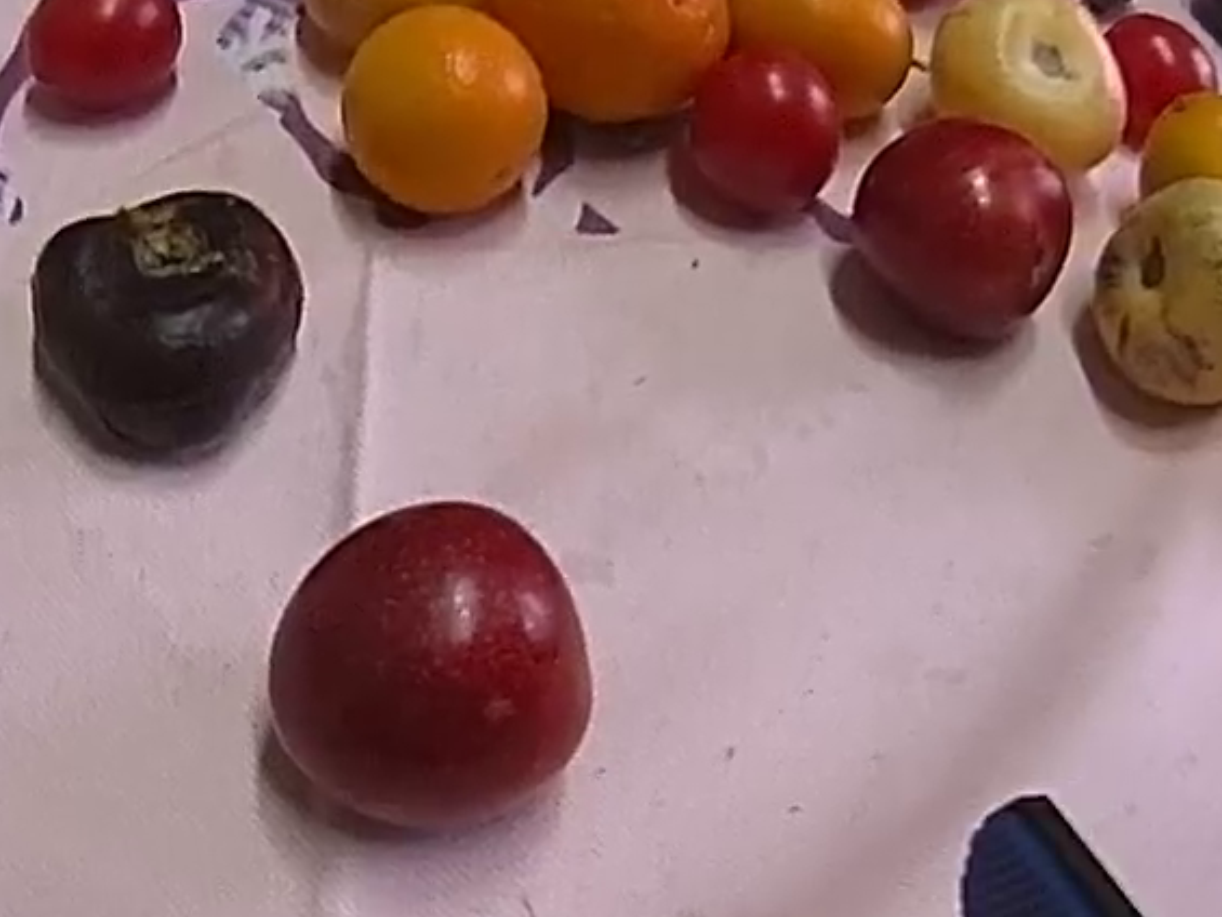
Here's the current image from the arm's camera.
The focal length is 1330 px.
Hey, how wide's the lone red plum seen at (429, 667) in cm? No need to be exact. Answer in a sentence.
The estimated width of the lone red plum seen at (429, 667) is 4 centimetres.
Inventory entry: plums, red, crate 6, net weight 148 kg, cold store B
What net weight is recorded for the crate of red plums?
148 kg
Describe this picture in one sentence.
Assorted round fruits and vegetables in red, orange, yellow and dark purple lie on a pale, creased surface, with a dark blue and black object poking in at the bottom right.
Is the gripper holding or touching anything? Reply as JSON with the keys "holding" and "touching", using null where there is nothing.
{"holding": null, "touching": null}
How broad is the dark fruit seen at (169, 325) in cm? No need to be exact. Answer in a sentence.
To fit around the dark fruit seen at (169, 325), the fingers should spread 4 centimetres.
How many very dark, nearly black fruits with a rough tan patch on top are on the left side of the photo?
Just one
